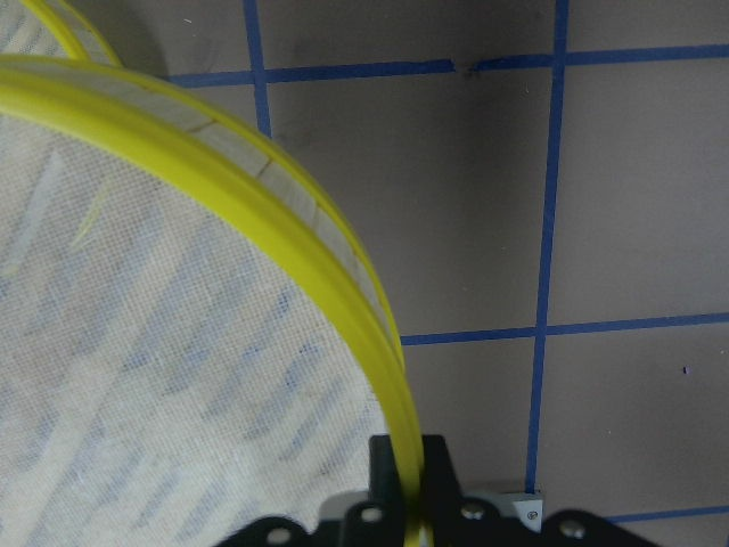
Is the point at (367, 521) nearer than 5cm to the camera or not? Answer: no
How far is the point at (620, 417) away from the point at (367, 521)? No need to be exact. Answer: 50cm
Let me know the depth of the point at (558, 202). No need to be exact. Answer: 45cm
